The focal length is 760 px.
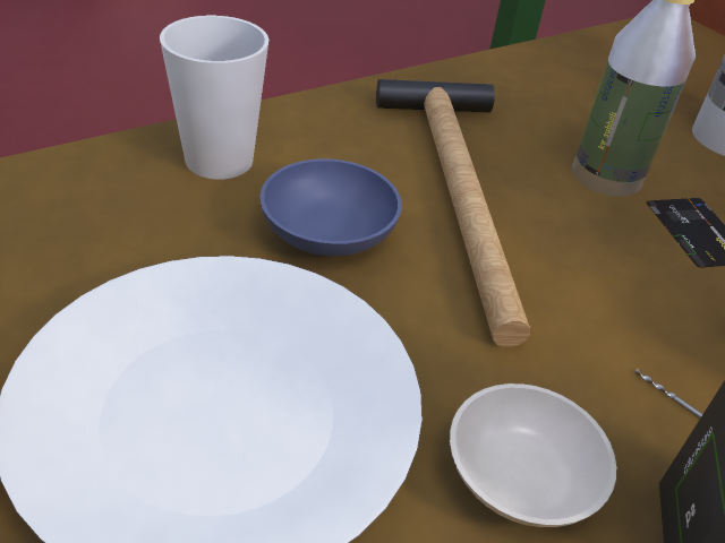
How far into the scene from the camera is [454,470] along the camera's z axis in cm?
42.8

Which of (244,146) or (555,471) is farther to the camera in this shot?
(244,146)

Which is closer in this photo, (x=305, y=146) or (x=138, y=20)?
(x=305, y=146)

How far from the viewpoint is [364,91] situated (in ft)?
2.449

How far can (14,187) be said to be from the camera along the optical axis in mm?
581

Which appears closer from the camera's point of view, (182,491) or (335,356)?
(182,491)

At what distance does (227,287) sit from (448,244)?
0.580ft

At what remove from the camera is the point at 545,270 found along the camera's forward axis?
56.6 cm

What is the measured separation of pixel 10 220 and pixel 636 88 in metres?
0.481

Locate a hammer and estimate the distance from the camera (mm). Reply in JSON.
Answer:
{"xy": [466, 194], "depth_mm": 589}

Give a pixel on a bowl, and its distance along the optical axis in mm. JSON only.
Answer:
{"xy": [330, 206], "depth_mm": 594}

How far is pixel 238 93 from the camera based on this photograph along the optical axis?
559 mm

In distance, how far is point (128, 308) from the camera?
0.476 m

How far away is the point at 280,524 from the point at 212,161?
12.42 inches

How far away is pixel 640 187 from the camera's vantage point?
657 millimetres

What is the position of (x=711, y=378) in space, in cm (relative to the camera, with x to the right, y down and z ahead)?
(23.1, 7.1, 50.0)

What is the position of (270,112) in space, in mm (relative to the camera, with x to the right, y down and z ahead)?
(-85, -147, 699)

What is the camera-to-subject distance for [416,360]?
48.7cm

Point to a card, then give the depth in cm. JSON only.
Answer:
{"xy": [693, 229], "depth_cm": 62.3}

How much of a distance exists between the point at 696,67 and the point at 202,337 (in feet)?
2.211

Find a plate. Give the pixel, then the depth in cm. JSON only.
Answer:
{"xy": [210, 410], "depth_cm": 43.8}
